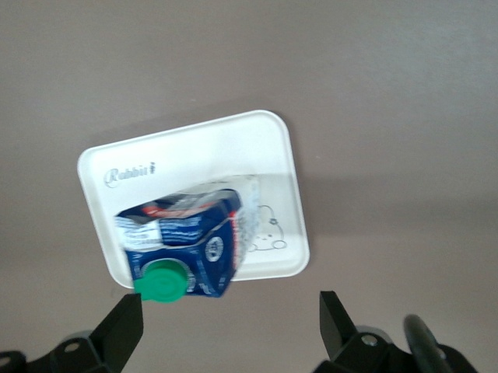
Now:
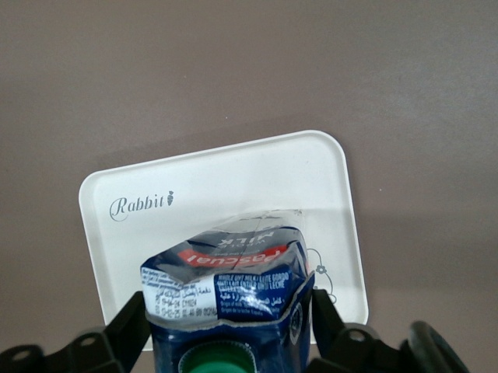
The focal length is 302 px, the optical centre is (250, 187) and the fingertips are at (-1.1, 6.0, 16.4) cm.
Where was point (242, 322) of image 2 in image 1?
[175, 246]
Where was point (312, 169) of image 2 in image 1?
[263, 142]
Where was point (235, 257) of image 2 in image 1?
[182, 210]
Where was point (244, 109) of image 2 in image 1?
[207, 93]
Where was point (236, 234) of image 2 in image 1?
[192, 195]
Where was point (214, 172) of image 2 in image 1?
[185, 146]
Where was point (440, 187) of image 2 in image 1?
[364, 154]
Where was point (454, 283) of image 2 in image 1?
[376, 230]
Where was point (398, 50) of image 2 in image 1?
[330, 40]
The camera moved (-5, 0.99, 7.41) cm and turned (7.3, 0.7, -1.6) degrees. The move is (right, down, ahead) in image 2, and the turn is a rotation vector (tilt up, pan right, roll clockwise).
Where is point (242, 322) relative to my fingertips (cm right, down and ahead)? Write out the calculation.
Match in image 1: (175, 246)
Lens distortion: small
With the camera's turn undone = (175, 246) rotated by (-7.3, -0.7, 1.6) degrees = (166, 285)
Parallax in x = 166 - 242 = -76 px
Pixels from centre = 166 - 250 = -84 px
Depth = (focal length × move right - pixels from centre × move ahead) / parallax = (302 × (-5) - (-84) × 7.41) / (-76) = (-1510 - (-622.44)) / (-76) = -887.56 / (-76) = 11.7 cm
Right of the camera = (x - centre x) × depth / focal length = (242 - 250) × 11.7 / 302 = -0.3 cm
Down from the camera = (y - centre y) × depth / focal length = (322 - 187) × 11.7 / 302 = 5.2 cm
From the fingertips = (right, down, depth) - fingertips = (-0.3, 5.2, 11.7) - (-1.1, 6.0, 16.4) = (0.8, -0.8, -4.7) cm
If I closed now, would that point be between the fingertips? maybe
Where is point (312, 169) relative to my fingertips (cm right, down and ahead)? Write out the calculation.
Match in image 1: (263, 142)
Lens distortion: small
With the camera's turn undone = (263, 142) rotated by (-7.3, -0.7, 1.6) degrees = (260, 181)
Parallax in x = 260 - 312 = -52 px
Pixels from centre = 260 - 250 = 10 px
Depth = (focal length × move right - pixels from centre × move ahead) / parallax = (302 × (-5) - 10 × 7.41) / (-52) = (-1510 - 74.1) / (-52) = -1584.1 / (-52) = 30.5 cm
Right of the camera = (x - centre x) × depth / focal length = (312 - 250) × 30.5 / 302 = 6.3 cm
Down from the camera = (y - centre y) × depth / focal length = (169 - 187) × 30.5 / 302 = -1.8 cm
From the fingertips = (right, down, depth) - fingertips = (6.3, -1.8, 30.5) - (-1.1, 6.0, 16.4) = (7.4, -7.8, 14.1) cm
If I closed now, would that point be between the fingertips? no
